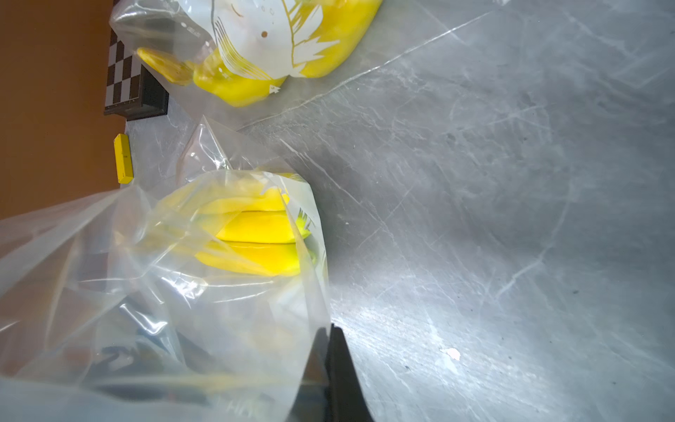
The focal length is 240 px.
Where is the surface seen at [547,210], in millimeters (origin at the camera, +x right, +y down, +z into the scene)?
(146, 2, 158)

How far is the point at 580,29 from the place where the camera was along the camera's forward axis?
15.3 centimetres

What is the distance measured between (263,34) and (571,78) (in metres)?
0.208

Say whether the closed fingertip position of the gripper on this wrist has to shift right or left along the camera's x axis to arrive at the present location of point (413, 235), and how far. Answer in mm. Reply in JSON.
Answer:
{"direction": "right", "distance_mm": 70}

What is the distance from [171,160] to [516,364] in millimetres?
491

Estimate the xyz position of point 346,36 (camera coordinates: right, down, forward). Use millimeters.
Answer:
(14, -133, 199)

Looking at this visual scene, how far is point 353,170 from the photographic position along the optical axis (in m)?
0.229

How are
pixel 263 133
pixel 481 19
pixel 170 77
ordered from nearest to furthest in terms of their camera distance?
pixel 481 19 → pixel 170 77 → pixel 263 133

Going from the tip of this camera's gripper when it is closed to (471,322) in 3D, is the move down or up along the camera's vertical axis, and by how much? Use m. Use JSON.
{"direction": "down", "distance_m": 0.031}

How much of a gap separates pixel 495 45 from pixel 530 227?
0.415ft

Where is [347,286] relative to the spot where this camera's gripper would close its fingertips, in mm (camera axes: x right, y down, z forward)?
(16, 22, 134)

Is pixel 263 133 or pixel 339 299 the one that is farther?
pixel 263 133

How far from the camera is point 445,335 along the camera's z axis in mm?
185

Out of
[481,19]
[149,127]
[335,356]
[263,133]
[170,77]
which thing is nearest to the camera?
[335,356]

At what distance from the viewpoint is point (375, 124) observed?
22.0 centimetres

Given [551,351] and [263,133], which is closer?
[551,351]

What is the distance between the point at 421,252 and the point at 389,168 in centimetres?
7.3

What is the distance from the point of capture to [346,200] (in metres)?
0.232

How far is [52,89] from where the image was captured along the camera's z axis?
1.470ft

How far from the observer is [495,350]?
0.555 ft

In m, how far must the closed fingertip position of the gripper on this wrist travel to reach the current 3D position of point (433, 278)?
0.127

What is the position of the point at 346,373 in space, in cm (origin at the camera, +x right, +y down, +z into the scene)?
(0.5, 4.6, 7.0)

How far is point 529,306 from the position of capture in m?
0.161

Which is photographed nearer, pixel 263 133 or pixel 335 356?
pixel 335 356

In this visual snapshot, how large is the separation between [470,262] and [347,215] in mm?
108

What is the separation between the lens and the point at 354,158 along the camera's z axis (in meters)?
0.229

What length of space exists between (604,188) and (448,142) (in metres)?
0.094
